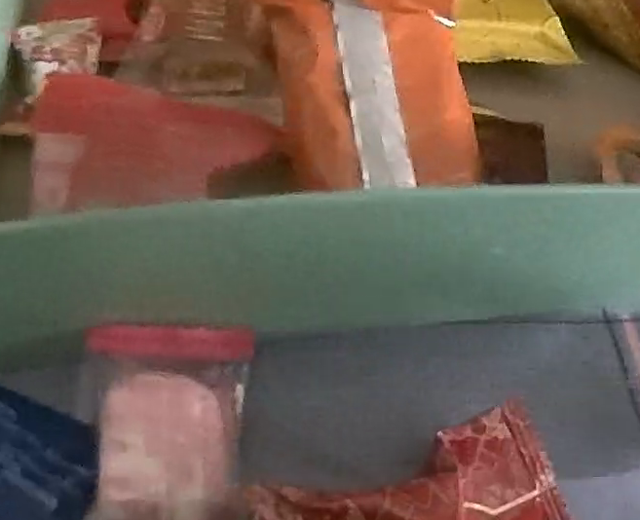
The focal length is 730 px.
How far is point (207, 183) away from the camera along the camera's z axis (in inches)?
7.69

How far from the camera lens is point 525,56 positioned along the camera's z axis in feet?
0.884

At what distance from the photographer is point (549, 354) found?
8.11 inches

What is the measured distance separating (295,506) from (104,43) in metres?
0.195

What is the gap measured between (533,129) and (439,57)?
0.177ft

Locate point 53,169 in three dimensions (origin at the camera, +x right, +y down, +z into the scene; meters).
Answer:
(-0.076, -0.027, 0.197)

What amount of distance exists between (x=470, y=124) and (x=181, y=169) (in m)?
0.086

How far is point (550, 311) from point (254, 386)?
0.093m

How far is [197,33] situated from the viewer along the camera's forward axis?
0.235 metres

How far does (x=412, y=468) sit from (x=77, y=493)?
0.085m

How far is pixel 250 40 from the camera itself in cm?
23.4

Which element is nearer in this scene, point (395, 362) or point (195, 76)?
point (395, 362)

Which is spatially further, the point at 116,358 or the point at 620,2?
the point at 620,2

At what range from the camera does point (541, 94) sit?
10.97 inches

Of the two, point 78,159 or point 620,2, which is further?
point 620,2

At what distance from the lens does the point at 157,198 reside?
7.46 inches

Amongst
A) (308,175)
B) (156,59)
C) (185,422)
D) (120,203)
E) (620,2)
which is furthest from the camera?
(620,2)

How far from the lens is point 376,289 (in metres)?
0.189

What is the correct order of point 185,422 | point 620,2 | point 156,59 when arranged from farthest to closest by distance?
point 620,2
point 156,59
point 185,422

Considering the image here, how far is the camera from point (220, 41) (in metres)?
0.234

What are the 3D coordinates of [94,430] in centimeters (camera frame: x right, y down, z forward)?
(-5.6, 4.1, 16.9)

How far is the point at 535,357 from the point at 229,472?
0.096 meters

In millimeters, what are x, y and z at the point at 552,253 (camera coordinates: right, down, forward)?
(63, -3, 189)
